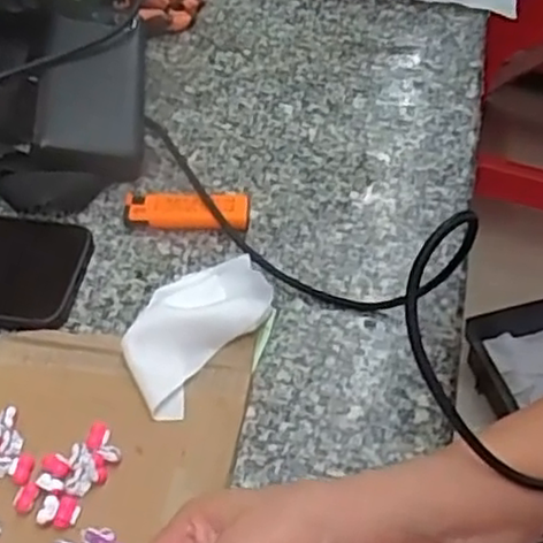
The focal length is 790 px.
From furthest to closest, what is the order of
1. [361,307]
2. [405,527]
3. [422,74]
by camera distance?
[422,74]
[361,307]
[405,527]

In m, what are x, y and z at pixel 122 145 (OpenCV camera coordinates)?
(-0.100, -0.084, 0.530)

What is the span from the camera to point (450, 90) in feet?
2.018

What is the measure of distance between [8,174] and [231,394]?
0.715ft

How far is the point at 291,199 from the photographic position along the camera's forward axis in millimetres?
537

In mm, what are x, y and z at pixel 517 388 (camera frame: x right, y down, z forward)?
(402, 191, 1297)

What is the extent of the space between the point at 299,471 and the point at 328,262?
5.66 inches

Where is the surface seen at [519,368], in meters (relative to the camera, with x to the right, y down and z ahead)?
(0.406, 0.159, 1.297)

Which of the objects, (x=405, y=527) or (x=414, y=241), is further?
(x=414, y=241)

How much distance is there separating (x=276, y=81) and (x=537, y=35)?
0.770 m

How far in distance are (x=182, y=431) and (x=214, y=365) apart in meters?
0.045

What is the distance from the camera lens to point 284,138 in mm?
578

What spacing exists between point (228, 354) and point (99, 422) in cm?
8.2

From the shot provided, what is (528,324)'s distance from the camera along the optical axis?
130.6cm

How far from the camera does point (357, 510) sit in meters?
0.315

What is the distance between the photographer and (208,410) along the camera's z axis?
1.403 feet

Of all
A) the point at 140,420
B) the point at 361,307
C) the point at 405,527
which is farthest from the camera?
the point at 361,307

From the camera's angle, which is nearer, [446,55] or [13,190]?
[13,190]

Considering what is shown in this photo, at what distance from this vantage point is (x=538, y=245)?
1466mm

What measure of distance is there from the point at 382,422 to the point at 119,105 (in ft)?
0.928

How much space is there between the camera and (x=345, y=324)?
1.542 ft

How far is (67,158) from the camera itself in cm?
52.2
